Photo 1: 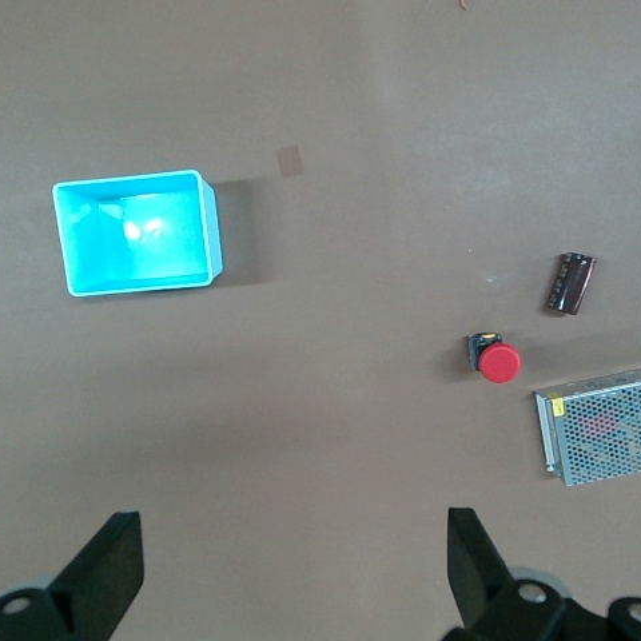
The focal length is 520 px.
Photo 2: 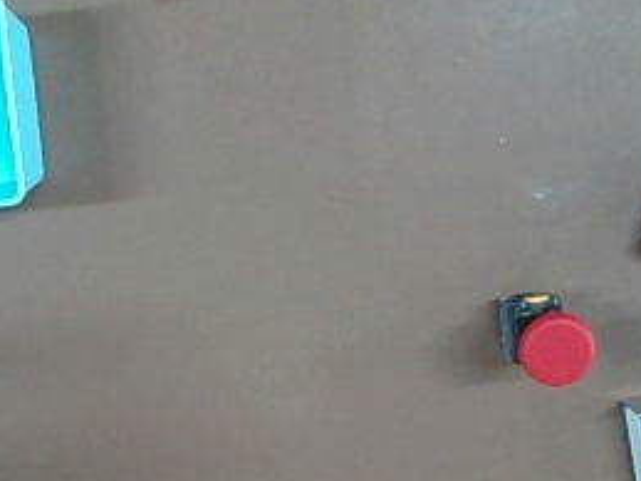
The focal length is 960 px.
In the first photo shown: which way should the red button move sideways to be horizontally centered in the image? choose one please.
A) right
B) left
B
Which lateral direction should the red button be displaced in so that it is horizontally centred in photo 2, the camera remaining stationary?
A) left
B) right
A
